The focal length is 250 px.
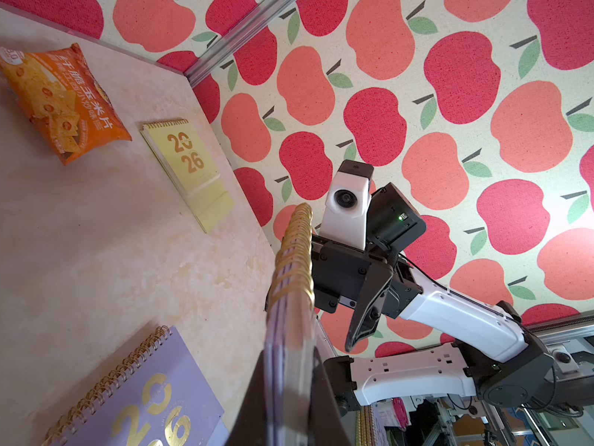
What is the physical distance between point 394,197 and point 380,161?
0.43 metres

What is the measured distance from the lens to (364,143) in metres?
0.67

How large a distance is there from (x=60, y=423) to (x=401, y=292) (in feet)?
1.17

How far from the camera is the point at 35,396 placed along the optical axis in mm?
203

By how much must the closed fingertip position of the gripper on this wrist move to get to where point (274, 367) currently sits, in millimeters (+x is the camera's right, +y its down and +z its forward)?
(0, -9, -23)

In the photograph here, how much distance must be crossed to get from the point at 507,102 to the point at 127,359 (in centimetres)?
83.6

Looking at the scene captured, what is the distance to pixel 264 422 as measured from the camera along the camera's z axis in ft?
0.21

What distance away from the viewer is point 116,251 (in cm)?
31.2

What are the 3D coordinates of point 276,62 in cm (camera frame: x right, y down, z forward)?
(-5.8, -40.6, 66.4)

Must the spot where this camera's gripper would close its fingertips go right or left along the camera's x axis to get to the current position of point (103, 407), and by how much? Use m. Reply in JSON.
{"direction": "left", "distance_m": 0.173}

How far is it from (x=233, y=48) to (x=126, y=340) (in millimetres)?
695

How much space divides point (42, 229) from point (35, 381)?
0.14 metres

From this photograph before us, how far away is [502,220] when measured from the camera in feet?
2.15

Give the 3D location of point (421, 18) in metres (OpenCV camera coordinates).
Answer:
(0.282, -0.436, 0.579)

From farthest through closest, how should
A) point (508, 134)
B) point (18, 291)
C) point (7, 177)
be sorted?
point (508, 134), point (7, 177), point (18, 291)

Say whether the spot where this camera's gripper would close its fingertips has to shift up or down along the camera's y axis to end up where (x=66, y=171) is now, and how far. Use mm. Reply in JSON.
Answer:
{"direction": "up", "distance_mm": 108}

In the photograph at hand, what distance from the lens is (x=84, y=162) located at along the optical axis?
31.4 centimetres

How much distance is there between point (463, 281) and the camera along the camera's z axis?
28.46 inches

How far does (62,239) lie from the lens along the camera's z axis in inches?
10.31

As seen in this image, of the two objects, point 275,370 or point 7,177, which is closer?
point 275,370

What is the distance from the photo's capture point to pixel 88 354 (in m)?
0.25

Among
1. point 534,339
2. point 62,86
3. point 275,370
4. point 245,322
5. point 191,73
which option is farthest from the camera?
point 191,73

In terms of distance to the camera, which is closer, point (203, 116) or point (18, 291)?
point (18, 291)

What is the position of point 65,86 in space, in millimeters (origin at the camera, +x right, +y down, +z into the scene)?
(-278, -153, 277)

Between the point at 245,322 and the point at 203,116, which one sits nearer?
the point at 245,322

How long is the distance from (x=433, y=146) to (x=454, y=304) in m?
0.42

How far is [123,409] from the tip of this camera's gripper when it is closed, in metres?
0.24
